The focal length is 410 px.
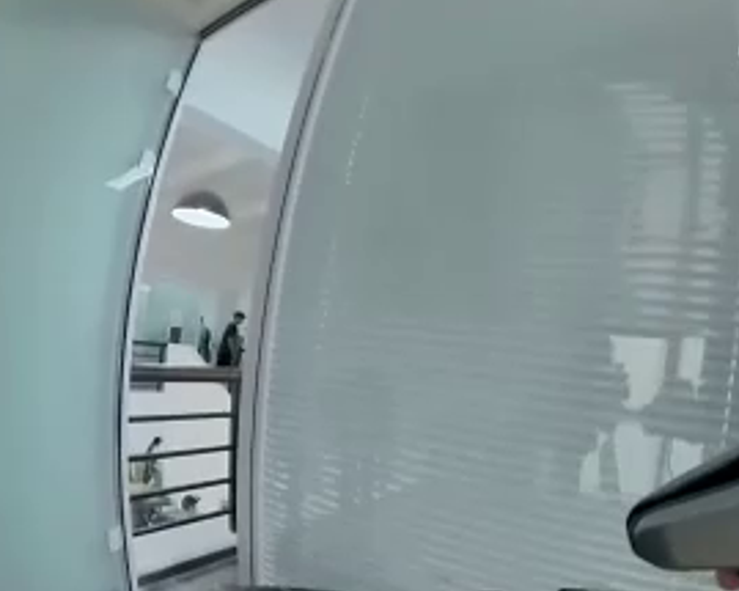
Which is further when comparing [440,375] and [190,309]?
[190,309]

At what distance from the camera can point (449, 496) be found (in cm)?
64.3

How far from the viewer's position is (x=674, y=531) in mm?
107

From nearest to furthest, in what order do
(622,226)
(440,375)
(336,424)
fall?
(622,226), (440,375), (336,424)

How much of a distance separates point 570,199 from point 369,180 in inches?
16.99

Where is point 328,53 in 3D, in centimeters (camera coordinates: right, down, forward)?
(-13.9, -63.5, 112.1)

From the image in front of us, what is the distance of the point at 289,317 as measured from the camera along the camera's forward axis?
3.218 ft

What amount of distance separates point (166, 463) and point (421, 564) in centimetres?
179.0

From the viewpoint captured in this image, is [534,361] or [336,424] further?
[336,424]

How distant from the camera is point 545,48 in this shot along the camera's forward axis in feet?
2.36

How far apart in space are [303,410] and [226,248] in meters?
2.17

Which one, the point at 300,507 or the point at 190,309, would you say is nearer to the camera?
the point at 300,507

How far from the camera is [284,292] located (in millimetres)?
1009

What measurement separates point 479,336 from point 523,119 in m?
0.40

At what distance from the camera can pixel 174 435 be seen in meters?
2.09

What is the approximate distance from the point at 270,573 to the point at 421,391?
62.9cm

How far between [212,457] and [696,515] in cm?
244.8

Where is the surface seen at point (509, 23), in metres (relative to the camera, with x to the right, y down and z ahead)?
(0.239, -0.571, 0.786)

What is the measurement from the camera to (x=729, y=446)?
1.251 feet

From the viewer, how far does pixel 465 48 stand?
0.84 metres

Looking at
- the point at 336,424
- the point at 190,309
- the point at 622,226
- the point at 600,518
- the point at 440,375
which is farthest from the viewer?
the point at 190,309

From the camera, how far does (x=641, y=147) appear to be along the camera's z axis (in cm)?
56.3

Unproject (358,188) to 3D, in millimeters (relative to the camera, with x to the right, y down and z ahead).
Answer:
(-28, -225, 925)
